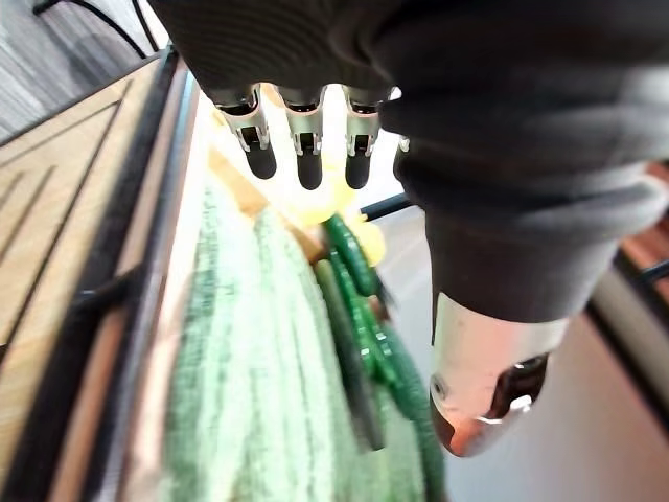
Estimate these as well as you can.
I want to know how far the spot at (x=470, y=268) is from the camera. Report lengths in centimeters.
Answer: 8.3
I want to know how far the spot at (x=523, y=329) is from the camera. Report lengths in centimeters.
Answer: 8.9
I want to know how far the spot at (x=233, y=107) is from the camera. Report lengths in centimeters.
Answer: 11.5
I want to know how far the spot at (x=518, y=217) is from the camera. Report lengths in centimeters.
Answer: 6.2
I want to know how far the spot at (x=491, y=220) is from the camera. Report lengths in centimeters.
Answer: 6.4
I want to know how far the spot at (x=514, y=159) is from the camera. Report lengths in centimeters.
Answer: 5.6
